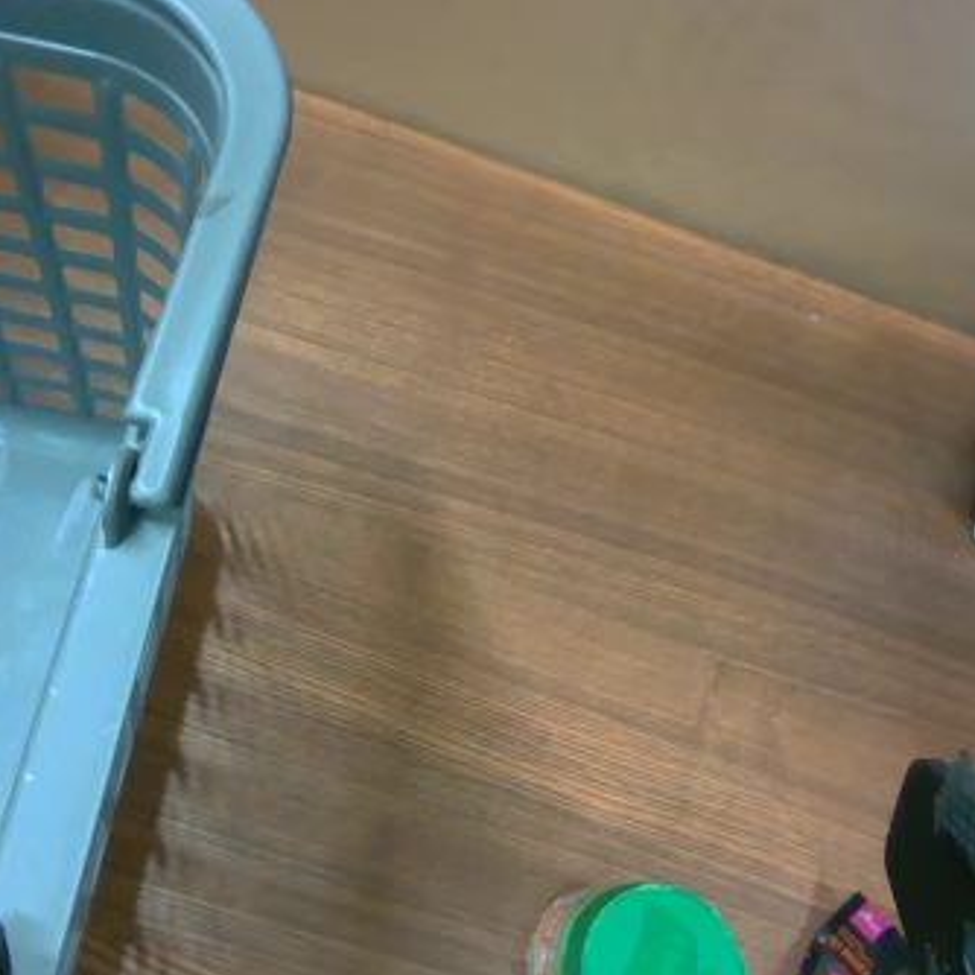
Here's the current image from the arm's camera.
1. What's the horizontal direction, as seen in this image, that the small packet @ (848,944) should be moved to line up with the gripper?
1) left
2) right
1
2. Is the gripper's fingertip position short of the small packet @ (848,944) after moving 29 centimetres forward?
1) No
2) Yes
1
